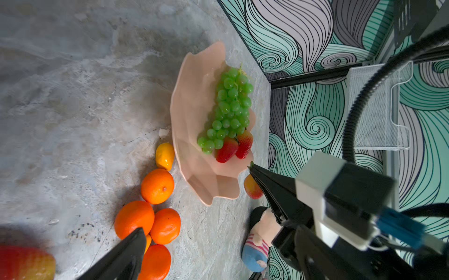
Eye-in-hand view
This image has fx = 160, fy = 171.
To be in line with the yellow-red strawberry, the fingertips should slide 45 mm to the right.
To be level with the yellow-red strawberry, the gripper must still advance 114 mm.
